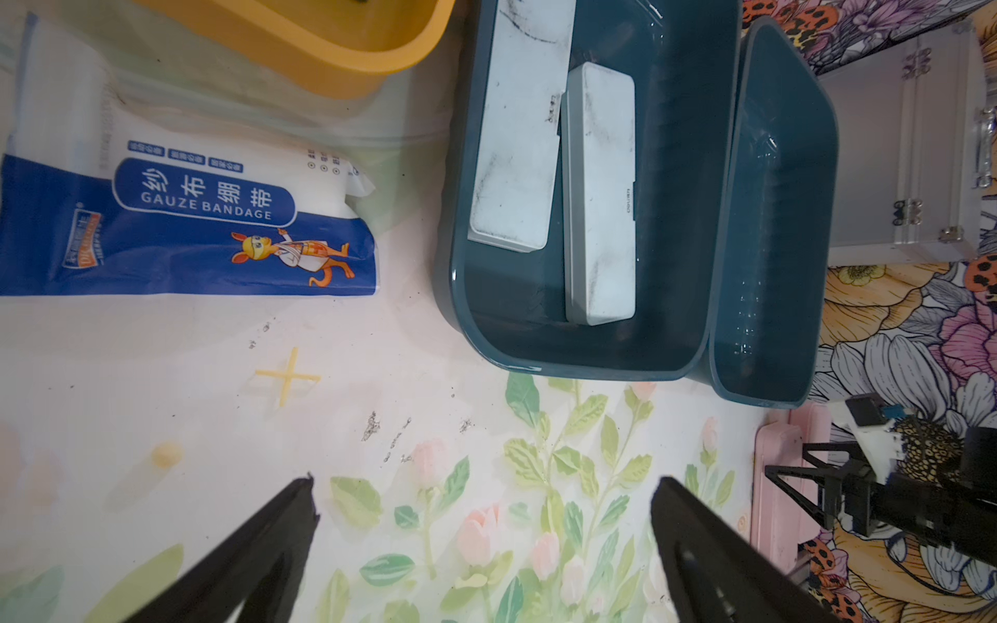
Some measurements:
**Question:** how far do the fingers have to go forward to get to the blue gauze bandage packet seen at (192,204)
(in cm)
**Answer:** 9.0

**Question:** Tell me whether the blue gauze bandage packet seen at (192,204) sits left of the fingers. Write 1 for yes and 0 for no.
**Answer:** 1

